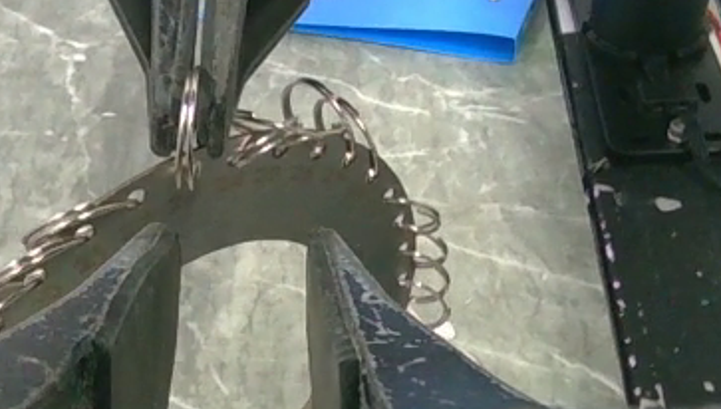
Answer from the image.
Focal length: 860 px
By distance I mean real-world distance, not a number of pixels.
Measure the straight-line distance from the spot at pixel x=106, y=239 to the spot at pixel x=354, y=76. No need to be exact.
About 0.39 metres.
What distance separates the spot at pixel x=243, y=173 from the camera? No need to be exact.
About 0.17 metres.
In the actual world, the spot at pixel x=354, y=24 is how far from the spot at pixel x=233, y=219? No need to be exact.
About 0.40 metres.
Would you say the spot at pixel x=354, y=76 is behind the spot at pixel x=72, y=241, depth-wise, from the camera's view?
Yes.
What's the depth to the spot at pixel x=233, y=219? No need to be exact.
About 0.17 metres.
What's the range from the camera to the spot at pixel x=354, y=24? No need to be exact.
About 0.56 metres.
